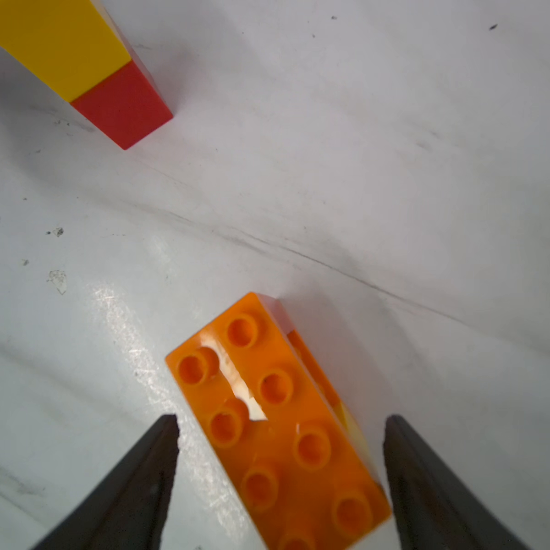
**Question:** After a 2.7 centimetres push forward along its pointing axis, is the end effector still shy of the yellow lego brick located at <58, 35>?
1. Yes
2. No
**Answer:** 1

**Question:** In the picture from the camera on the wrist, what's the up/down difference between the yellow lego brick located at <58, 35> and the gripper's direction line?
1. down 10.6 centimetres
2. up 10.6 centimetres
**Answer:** 2

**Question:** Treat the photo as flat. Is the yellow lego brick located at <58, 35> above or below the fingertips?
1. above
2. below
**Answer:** 1

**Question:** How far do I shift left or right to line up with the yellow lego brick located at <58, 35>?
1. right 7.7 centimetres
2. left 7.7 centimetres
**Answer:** 2

